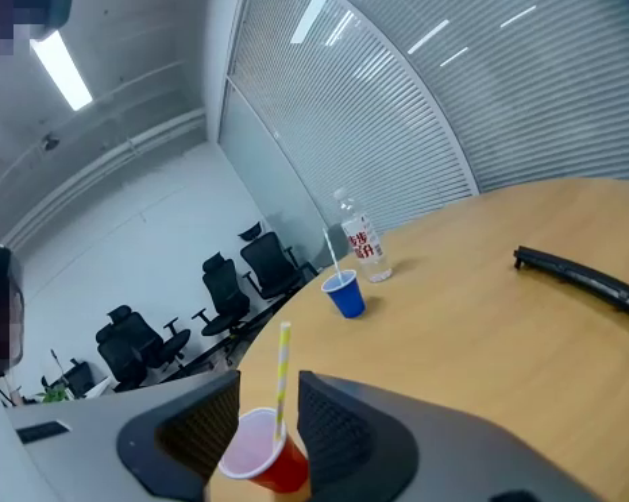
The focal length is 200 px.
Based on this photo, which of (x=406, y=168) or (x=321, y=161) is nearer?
(x=406, y=168)

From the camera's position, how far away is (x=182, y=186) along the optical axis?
2.299 meters

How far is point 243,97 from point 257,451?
206.5 centimetres

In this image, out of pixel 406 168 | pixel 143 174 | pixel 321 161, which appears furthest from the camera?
pixel 143 174

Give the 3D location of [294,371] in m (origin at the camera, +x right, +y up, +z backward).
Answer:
(-0.028, -0.210, -0.319)

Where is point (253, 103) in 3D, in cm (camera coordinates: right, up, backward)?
(-44.7, 122.9, -145.7)

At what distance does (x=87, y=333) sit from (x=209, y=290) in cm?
190.3

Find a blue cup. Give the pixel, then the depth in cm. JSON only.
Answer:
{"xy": [344, 294], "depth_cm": 38.0}

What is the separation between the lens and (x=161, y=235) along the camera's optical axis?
2.143 meters

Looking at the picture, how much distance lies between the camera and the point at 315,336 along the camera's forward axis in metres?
0.400

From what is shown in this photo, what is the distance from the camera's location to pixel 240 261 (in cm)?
257.3

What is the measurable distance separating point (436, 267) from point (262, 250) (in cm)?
228.7

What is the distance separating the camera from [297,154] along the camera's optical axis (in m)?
1.480

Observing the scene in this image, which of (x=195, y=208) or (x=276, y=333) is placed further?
(x=195, y=208)

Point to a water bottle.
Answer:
(362,250)

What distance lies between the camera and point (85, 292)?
1.595m

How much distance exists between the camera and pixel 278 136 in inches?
59.23

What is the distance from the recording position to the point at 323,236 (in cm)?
184.7

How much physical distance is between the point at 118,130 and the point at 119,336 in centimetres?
263.9
